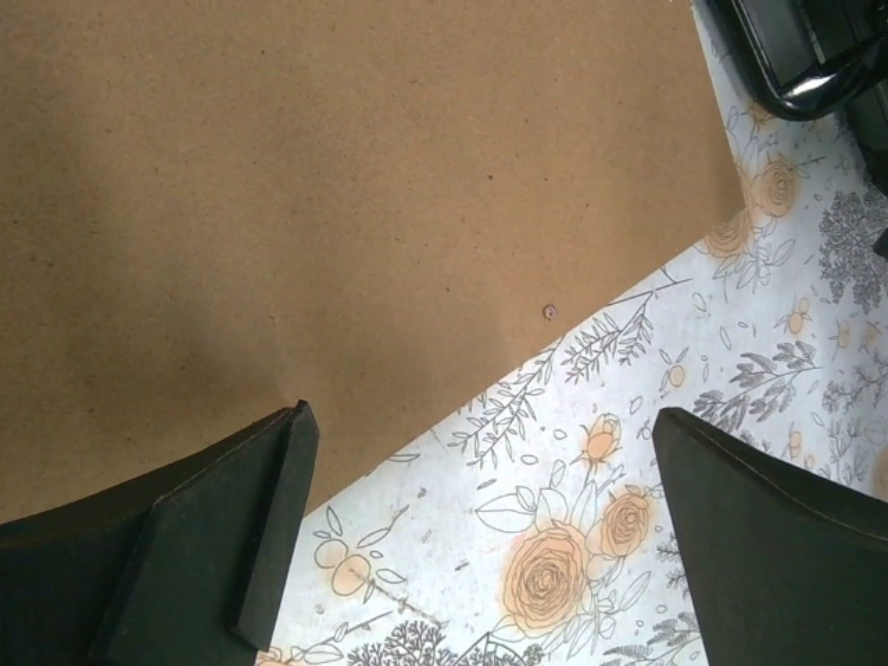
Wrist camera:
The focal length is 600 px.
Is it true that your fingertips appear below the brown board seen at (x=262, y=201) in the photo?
Yes
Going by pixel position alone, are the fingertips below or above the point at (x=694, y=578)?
Above
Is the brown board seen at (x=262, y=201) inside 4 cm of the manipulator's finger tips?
No
